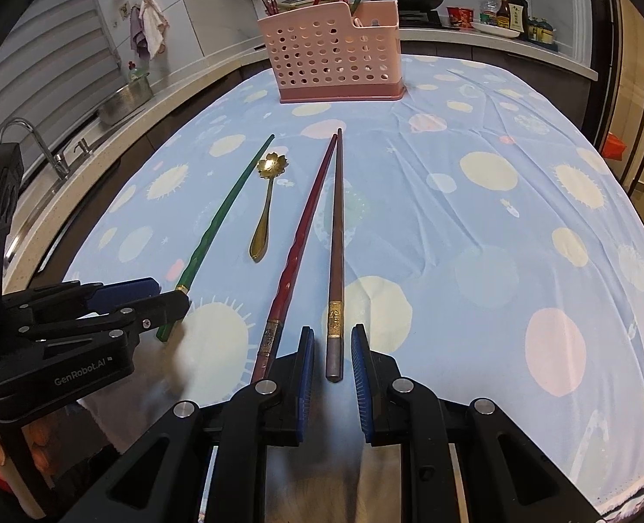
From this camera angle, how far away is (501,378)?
96mm

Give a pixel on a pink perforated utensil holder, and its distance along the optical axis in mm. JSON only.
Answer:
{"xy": [336, 65], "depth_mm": 283}

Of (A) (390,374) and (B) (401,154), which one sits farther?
(B) (401,154)

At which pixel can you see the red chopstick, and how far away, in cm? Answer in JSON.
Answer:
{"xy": [299, 247], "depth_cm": 16.7}

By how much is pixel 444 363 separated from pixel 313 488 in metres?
0.082

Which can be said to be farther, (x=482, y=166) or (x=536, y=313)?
(x=482, y=166)

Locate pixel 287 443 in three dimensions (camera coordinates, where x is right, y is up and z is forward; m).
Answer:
(-0.010, -0.052, 0.064)

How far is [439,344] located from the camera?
114 millimetres

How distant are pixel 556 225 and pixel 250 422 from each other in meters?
0.214

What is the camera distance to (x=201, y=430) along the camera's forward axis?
0.204 feet

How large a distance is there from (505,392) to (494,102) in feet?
1.199

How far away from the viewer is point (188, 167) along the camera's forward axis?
290mm

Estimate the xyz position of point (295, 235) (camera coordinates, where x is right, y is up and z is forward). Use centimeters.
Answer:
(-1.7, 1.7, 17.4)

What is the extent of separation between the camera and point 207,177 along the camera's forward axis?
25.8 cm

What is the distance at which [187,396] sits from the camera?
0.121m

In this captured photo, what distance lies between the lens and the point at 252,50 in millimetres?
787

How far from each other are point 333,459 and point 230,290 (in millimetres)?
113

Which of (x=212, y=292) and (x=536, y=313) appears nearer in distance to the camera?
(x=536, y=313)

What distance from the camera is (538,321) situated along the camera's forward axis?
106 mm
